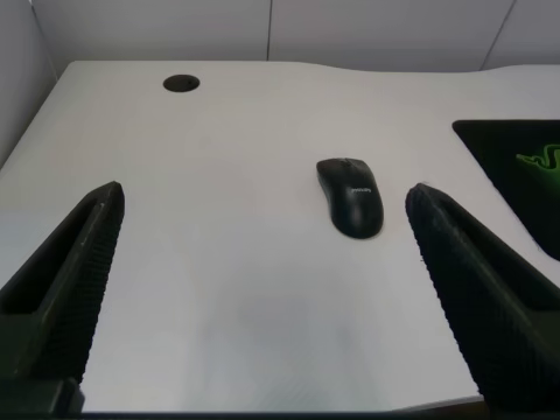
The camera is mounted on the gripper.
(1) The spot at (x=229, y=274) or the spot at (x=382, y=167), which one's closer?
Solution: It looks like the spot at (x=229, y=274) is nearer.
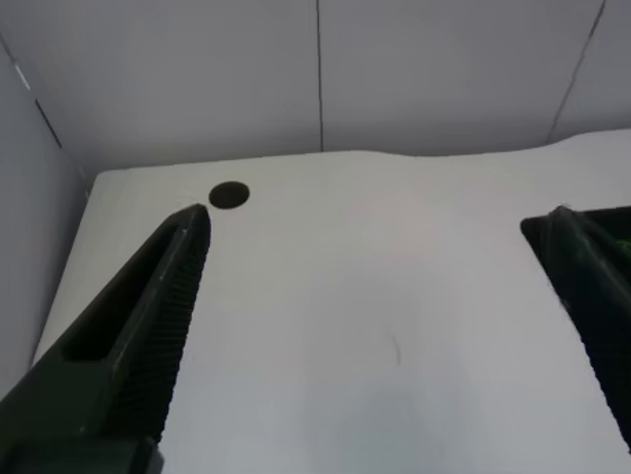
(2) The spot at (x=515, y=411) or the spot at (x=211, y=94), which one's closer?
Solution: It looks like the spot at (x=515, y=411) is nearer.
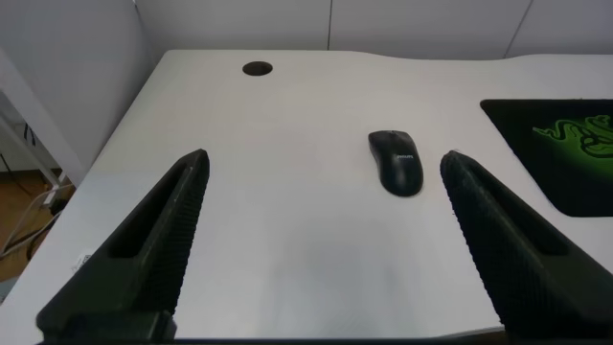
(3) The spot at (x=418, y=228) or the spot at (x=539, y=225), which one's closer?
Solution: It looks like the spot at (x=539, y=225) is nearer.
